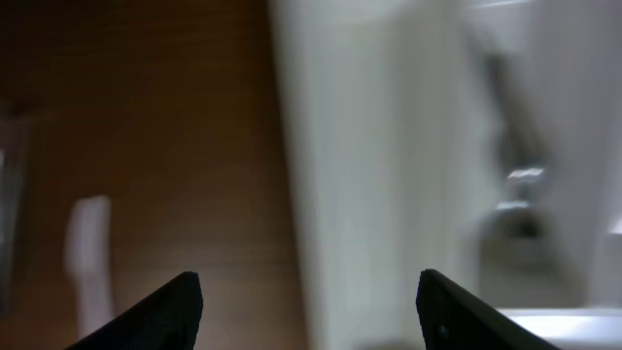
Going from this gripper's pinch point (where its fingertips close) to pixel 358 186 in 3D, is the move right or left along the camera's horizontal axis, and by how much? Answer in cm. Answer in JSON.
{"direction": "right", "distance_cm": 3.5}

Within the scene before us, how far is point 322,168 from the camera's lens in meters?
0.235

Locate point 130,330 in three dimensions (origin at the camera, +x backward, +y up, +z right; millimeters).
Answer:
(-61, -30, -36)

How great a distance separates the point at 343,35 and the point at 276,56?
48mm

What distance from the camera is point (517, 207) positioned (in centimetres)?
22.4

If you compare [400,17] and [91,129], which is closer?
[400,17]

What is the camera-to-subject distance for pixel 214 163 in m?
0.244

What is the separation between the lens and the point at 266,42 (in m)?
0.216

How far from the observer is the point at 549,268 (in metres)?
0.233

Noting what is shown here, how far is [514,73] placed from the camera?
0.202 metres

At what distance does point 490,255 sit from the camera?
23.6 cm

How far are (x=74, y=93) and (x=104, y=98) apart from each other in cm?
2.5

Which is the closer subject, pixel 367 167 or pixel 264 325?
pixel 367 167

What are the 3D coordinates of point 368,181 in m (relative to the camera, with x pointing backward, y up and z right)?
(-0.233, -0.004, 0.041)

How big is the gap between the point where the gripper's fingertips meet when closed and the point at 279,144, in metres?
0.152

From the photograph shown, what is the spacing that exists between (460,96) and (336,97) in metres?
0.083

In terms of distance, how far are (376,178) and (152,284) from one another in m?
0.218

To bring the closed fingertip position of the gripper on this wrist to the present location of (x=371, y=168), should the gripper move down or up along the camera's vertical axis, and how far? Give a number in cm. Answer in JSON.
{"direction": "up", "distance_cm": 3.9}

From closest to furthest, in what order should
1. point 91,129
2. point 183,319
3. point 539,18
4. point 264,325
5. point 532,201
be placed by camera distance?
1. point 183,319
2. point 539,18
3. point 532,201
4. point 91,129
5. point 264,325

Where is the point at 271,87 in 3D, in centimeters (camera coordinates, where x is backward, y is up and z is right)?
(-22.4, 6.3, -2.9)

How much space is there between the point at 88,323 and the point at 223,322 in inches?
5.36

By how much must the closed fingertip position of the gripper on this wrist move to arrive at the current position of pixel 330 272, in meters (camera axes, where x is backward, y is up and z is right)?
(-0.161, -0.045, 0.016)

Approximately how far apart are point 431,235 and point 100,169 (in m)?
0.269

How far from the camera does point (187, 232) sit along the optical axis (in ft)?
0.859

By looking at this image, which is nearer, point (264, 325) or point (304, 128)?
point (304, 128)

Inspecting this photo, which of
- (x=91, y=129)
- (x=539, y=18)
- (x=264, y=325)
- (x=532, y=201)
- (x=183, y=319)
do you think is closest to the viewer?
(x=183, y=319)

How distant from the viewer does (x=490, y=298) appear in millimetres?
246
